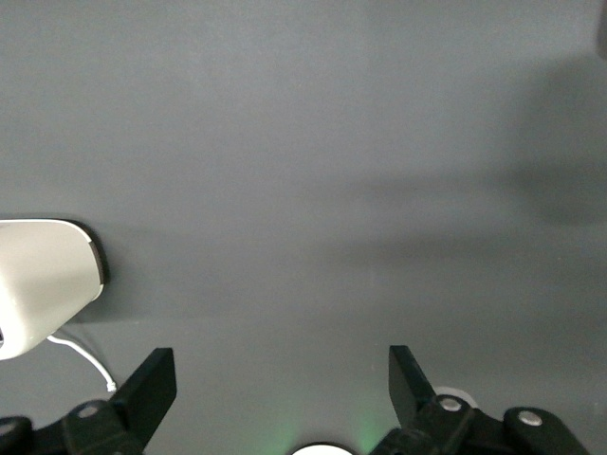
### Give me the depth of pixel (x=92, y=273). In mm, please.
520 millimeters

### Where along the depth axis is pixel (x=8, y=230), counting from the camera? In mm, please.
480 millimeters

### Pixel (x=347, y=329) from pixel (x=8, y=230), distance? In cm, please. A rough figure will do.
49 centimeters

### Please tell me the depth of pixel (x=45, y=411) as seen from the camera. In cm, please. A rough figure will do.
67 centimeters

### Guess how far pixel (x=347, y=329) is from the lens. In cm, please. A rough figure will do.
57 centimeters

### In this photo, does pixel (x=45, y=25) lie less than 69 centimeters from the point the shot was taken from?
yep

